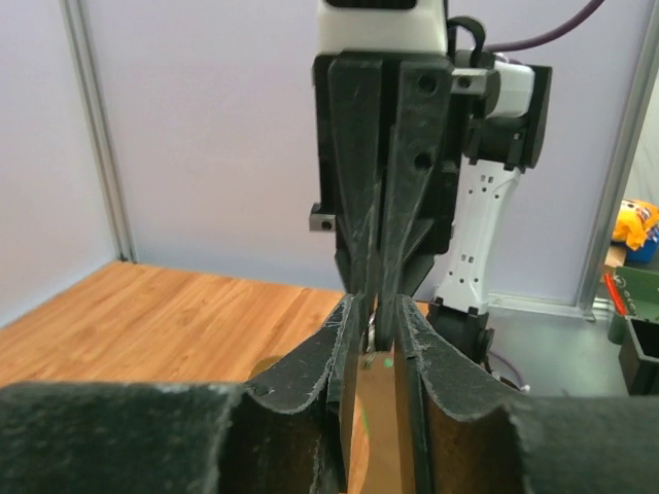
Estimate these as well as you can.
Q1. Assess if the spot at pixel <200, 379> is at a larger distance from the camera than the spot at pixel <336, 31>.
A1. Yes

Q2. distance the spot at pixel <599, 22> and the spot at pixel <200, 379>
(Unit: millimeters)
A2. 826

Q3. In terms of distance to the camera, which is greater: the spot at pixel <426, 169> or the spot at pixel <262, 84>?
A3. spot at pixel <262, 84>

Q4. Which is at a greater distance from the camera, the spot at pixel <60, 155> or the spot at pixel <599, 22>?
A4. spot at pixel <60, 155>

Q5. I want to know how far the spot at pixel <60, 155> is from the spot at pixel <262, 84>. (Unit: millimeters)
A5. 414

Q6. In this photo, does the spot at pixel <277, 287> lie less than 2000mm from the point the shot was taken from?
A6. Yes

